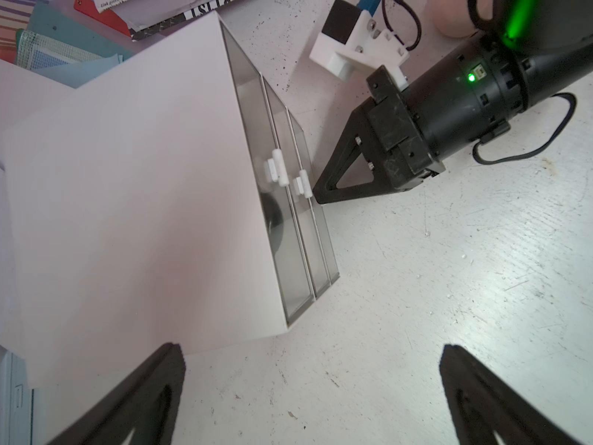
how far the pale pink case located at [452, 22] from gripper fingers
Roughly 287mm

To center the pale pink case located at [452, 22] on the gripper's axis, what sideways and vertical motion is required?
121mm to the right, 136mm up

